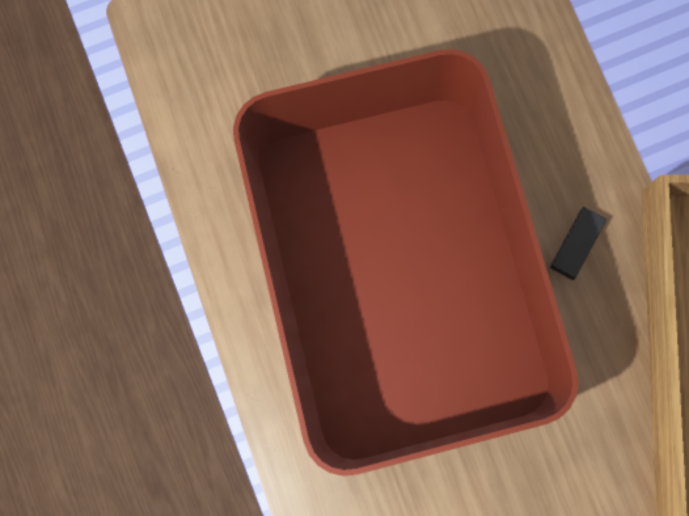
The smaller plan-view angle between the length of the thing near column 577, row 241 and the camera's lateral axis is 59 deg.
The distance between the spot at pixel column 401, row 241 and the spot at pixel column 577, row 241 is 15cm.
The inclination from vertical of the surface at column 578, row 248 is 90 deg.
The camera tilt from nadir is 14 deg.
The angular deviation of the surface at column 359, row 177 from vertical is 90 deg.
